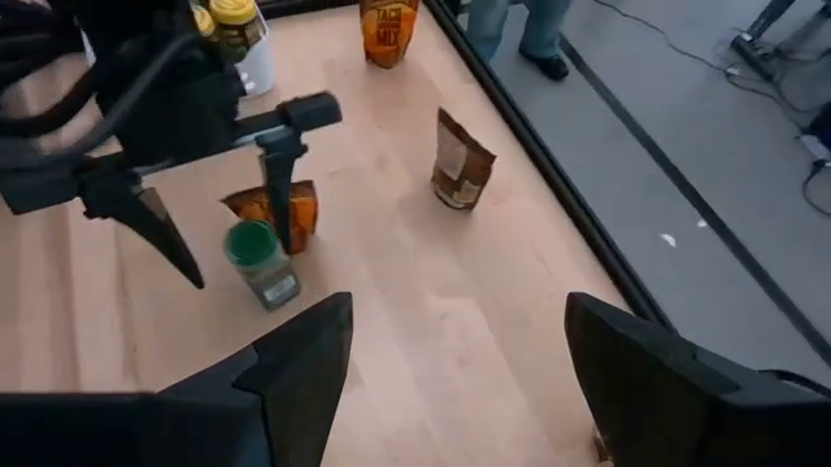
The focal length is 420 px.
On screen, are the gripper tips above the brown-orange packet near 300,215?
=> No.
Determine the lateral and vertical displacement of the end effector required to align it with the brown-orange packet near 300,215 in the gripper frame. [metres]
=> 0.128 metres to the left, then 0.076 metres down.
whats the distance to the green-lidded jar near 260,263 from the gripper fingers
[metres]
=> 0.270 metres.
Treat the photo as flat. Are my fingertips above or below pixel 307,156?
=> Below.
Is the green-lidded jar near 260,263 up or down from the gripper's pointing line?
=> Down.
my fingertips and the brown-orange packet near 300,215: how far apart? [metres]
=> 0.342 metres.
